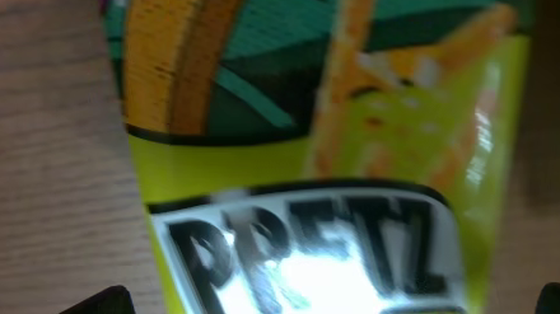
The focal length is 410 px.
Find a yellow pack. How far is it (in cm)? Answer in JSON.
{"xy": [320, 55], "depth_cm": 7.4}
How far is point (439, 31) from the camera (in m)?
0.072
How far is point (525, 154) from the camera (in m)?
0.110
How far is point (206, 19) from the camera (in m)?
0.072
